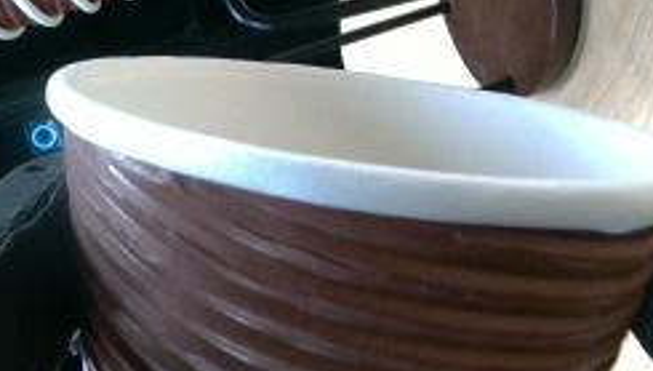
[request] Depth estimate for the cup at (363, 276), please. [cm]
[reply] about 5.3 centimeters
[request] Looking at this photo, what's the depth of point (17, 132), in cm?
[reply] about 136.8 centimeters
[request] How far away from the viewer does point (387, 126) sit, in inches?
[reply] about 4.8 inches
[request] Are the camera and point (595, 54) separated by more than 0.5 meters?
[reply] nope
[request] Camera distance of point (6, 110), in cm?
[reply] about 132.7 centimeters
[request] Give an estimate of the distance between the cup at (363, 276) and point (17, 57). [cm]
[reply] about 152.9 centimeters
